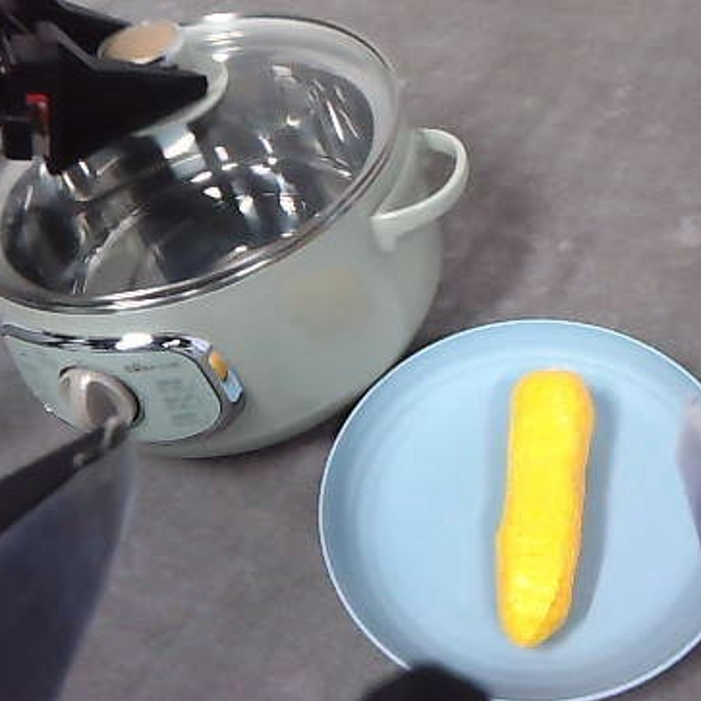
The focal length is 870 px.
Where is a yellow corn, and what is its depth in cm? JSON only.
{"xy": [549, 404], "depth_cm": 41.2}
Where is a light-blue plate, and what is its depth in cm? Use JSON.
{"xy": [412, 489], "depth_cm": 43.4}
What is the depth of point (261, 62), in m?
0.518
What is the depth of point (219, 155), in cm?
53.5
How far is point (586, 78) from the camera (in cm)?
65.9
